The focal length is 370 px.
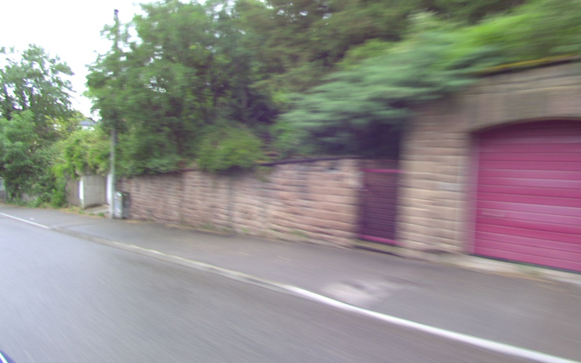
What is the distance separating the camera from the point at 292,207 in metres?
8.65

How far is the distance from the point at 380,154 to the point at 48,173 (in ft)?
86.4

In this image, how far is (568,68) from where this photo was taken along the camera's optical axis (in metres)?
5.12

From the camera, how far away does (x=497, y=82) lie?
18.8ft

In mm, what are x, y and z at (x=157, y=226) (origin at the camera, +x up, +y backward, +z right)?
(-1407, -12156, -4289)

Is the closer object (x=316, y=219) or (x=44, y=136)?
(x=316, y=219)

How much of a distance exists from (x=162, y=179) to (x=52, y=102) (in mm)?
25049

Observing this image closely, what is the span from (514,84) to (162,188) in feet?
37.3

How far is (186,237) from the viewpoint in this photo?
385 inches

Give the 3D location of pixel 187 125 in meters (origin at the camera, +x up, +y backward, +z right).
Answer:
(1.99, -13.70, -3.74)

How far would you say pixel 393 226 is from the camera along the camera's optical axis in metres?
8.78

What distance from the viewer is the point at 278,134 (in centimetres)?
1245

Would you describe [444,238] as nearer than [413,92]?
No

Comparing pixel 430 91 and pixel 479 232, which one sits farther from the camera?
pixel 479 232

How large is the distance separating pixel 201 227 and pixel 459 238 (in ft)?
24.8

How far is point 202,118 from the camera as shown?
1446 cm

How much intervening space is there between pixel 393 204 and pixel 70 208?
20.9 meters

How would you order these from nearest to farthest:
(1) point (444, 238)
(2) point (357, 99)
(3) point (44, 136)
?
(1) point (444, 238)
(2) point (357, 99)
(3) point (44, 136)

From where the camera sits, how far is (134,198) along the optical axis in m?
15.1

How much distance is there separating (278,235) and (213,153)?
3.23 meters

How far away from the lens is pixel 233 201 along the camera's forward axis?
10.4 meters

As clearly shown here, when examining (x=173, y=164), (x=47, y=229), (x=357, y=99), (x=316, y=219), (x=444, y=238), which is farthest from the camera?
(x=47, y=229)

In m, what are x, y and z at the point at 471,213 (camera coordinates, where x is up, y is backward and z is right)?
(-0.54, -6.41, 3.17)
